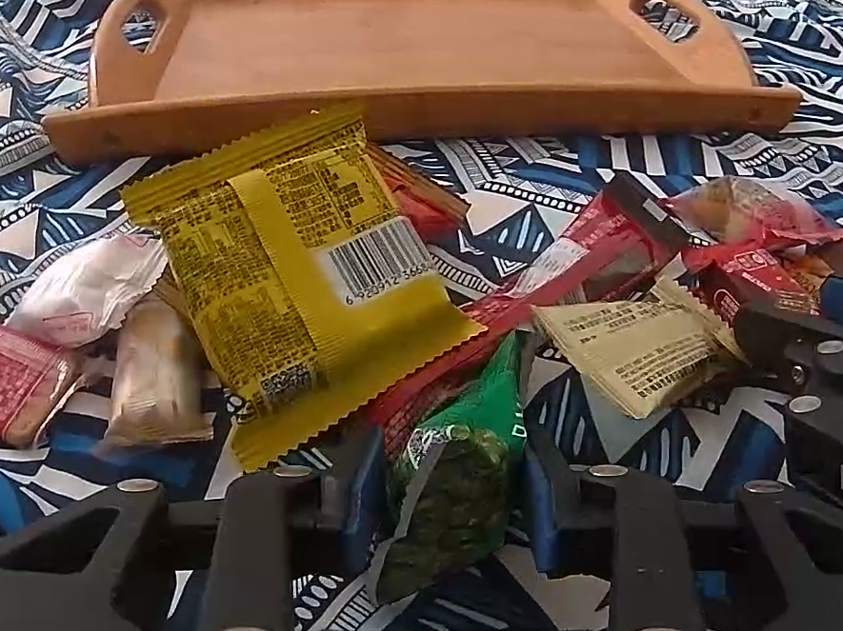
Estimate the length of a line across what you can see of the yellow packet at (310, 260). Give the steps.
True span ≈ 6.3 cm
Edges: (194, 326), (397, 212)
Span in pixels = sqrt((397 - 194)^2 + (326 - 212)^2) = 233 px
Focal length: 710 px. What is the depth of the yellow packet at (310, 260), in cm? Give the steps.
Distance from the camera = focal length * true span / span in pixels = 710 * 6.3 / 233 = 19.2 cm
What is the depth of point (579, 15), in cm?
47.8
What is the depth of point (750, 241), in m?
0.235
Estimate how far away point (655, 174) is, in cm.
31.4
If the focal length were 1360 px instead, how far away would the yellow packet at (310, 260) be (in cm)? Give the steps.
Distance from the camera = focal length * true span / span in pixels = 1360 * 6.3 / 233 = 36.8 cm
